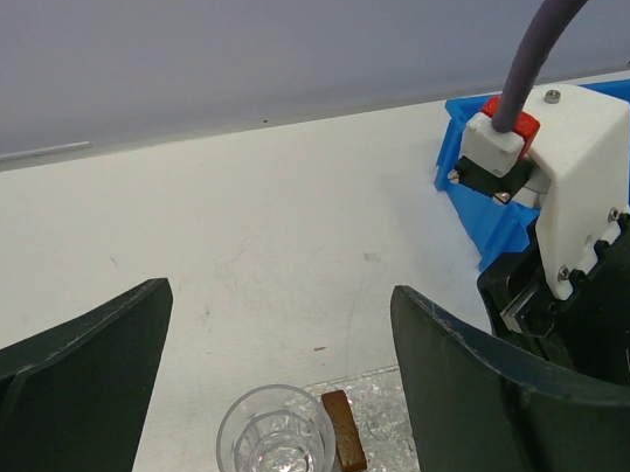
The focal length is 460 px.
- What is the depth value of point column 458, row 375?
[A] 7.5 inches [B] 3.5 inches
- [B] 3.5 inches
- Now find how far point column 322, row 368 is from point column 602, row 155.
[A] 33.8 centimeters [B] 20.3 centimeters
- [A] 33.8 centimeters
